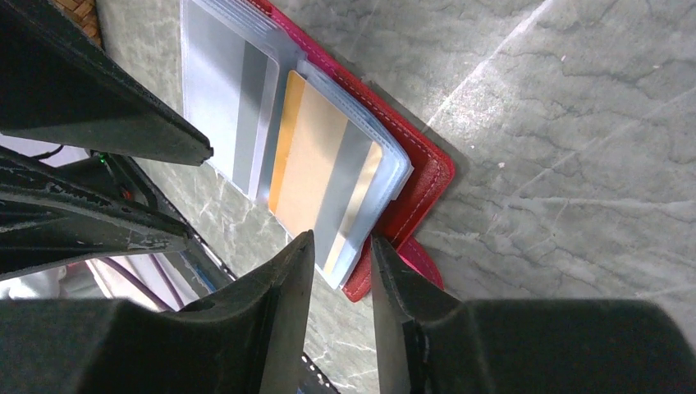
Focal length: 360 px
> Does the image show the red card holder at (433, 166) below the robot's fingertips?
No.
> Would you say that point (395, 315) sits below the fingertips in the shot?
Yes.
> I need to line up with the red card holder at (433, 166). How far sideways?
Right by 32mm.
